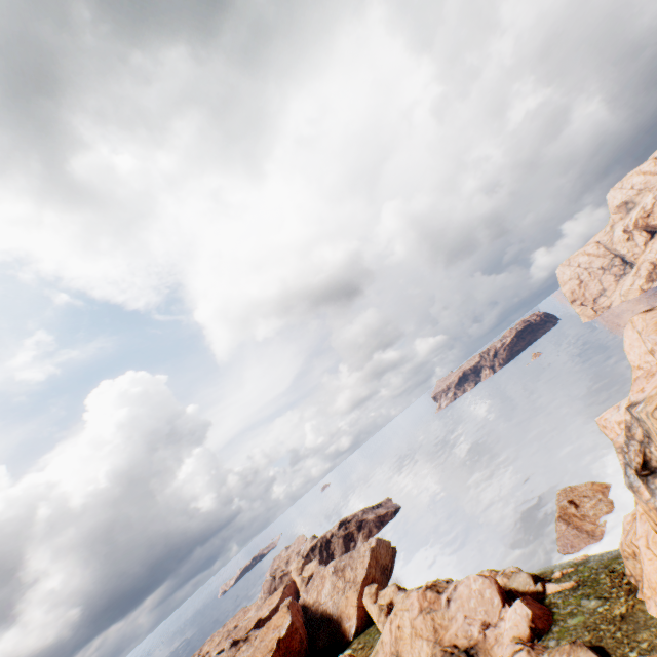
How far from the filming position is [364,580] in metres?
69.6

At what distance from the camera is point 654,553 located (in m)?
27.3

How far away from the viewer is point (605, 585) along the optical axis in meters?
34.5

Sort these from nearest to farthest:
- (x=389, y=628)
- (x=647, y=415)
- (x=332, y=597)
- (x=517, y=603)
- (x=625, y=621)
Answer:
1. (x=647, y=415)
2. (x=625, y=621)
3. (x=517, y=603)
4. (x=389, y=628)
5. (x=332, y=597)

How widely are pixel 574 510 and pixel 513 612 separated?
23317 millimetres

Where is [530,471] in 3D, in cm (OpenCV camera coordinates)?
(4444, 3155, 7238)

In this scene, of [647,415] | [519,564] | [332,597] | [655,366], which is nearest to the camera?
[647,415]

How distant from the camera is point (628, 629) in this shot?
27453 millimetres

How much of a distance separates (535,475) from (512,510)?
10348mm

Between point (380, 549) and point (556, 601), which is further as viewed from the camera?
point (380, 549)

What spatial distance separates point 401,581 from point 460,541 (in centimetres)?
1581

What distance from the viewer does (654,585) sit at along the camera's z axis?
89.5ft

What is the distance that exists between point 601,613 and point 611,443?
130ft

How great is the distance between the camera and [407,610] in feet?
141

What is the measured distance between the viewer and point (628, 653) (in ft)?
83.1

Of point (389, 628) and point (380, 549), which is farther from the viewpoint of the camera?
point (380, 549)

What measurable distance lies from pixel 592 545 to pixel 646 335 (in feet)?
95.5

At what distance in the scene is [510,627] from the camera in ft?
112

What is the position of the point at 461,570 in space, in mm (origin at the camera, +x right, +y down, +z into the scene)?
(24104, 43834, 59562)

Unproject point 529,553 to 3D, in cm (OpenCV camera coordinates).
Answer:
(3118, 3500, 5103)

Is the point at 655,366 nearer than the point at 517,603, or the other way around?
the point at 655,366

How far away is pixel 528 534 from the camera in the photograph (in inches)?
2169

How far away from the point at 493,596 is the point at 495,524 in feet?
97.8
